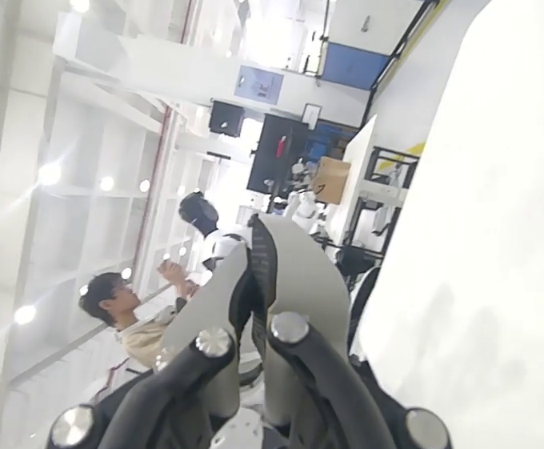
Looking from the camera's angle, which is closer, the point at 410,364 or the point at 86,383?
the point at 410,364

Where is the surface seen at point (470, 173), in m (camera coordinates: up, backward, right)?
(0.061, -0.449, 0.242)

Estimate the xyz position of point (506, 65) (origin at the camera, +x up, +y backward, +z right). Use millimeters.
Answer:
(184, -442, 274)

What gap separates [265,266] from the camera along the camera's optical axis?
0.11 m

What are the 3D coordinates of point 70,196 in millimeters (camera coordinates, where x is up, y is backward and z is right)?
(326, -4158, -2344)

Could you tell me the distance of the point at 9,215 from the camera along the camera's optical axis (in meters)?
3.31

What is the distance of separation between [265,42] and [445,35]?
312.1 centimetres

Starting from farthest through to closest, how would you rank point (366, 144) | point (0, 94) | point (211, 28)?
point (211, 28), point (0, 94), point (366, 144)

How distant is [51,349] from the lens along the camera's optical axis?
420.5cm

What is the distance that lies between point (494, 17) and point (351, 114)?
476.2 centimetres

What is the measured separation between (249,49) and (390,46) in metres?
2.17

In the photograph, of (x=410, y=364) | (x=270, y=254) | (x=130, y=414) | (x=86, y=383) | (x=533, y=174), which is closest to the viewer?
(x=130, y=414)

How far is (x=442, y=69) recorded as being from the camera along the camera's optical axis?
2.80 m

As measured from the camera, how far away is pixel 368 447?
0.06 metres

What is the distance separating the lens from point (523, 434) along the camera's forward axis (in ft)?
0.79

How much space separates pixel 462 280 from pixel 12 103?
4.08 meters

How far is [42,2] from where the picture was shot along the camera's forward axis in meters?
3.31

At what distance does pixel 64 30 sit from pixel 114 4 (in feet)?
3.43

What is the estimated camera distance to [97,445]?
2.60 inches

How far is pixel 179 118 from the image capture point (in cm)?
525.7

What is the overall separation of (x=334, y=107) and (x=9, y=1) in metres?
3.70

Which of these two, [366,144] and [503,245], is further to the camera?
[366,144]

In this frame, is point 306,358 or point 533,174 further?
point 533,174
